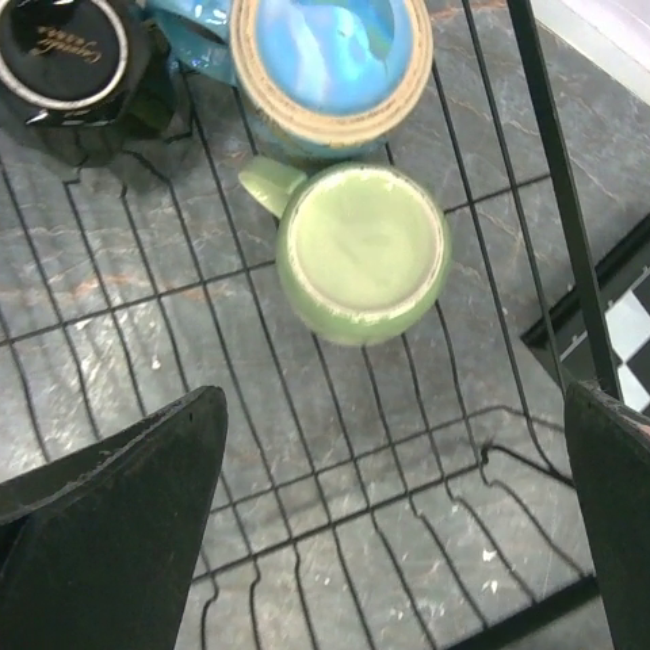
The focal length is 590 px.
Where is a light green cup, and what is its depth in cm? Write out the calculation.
Location: (364, 240)
Edge pixels: (329, 167), (396, 335)
Span in the image = √((396 − 329)² + (335 − 167)²) = 181 px
Physical span ≈ 8.2 cm
Distance = focal length × physical span / span in the image = 590 × 8.2 / 181 = 26.7 cm
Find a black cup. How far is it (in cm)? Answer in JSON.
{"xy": [58, 77], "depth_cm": 21.4}
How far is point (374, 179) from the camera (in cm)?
26.8
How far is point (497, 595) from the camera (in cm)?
43.1
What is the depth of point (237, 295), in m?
0.367
